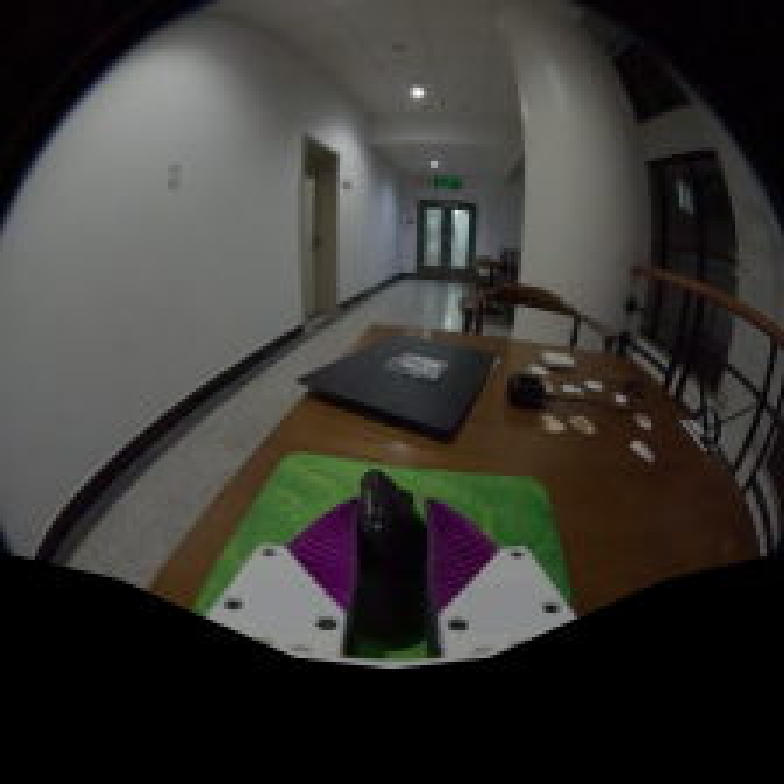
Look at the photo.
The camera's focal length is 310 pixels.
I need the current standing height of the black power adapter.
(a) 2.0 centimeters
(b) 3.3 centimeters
(b) 3.3 centimeters

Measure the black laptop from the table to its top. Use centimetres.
1.7 centimeters

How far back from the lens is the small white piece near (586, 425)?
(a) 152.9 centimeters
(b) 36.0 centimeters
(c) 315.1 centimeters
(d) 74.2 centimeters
(b) 36.0 centimeters

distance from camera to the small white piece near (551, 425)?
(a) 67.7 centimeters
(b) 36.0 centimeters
(b) 36.0 centimeters

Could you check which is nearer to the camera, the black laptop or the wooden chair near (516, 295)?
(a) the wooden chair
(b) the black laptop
(b) the black laptop

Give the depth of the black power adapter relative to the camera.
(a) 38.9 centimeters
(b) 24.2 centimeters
(a) 38.9 centimeters

